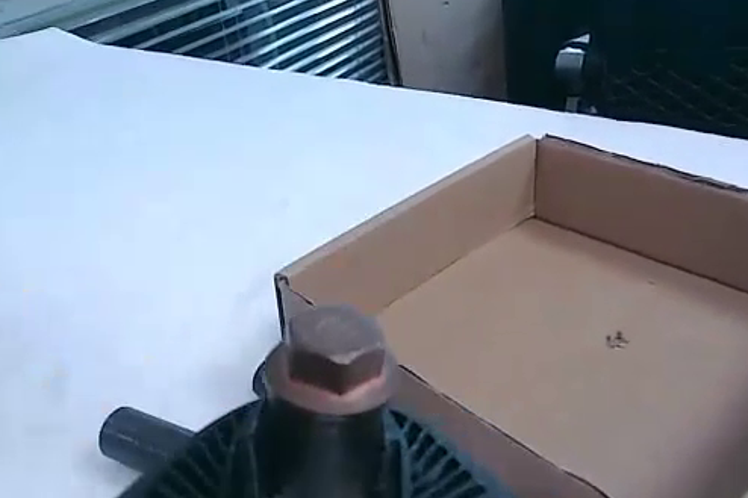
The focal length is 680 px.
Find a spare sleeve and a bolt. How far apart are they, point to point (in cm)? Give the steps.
Spare sleeve: at (144, 438), depth ≈ 21.9 cm
Bolt: at (330, 350), depth ≈ 10.0 cm
Difference across the image ≈ 7.2 cm
Depth difference = 21.9 − 10.0 = 11.9 cm
Straight-line distance = √(difference across the image² + depth difference²) = √(7.2² + 11.9²) = 13.9 cm
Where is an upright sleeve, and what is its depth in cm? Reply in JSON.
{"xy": [320, 483], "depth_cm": 11.1}
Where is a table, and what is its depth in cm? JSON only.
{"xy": [37, 226], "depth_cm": 36.3}
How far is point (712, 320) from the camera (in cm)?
26.6
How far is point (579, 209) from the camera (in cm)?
31.2
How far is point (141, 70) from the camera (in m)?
0.559
